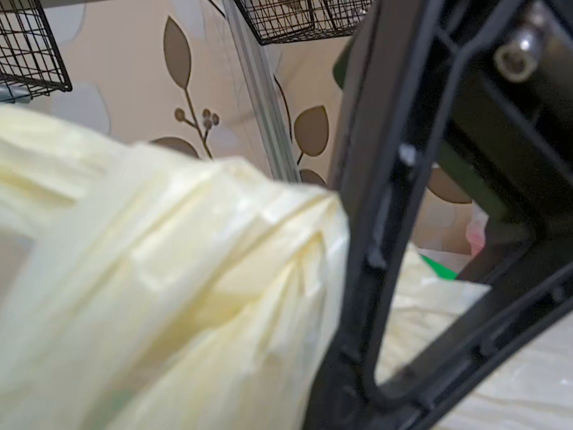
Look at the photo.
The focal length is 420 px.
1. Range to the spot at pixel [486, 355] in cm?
6.6 cm
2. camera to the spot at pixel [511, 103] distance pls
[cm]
6.8 cm
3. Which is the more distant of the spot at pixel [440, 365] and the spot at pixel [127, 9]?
the spot at pixel [127, 9]
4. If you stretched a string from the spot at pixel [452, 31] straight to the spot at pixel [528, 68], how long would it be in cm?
1.3 cm
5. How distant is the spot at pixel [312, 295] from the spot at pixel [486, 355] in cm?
3.3 cm
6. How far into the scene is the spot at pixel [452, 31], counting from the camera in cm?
6.2 cm
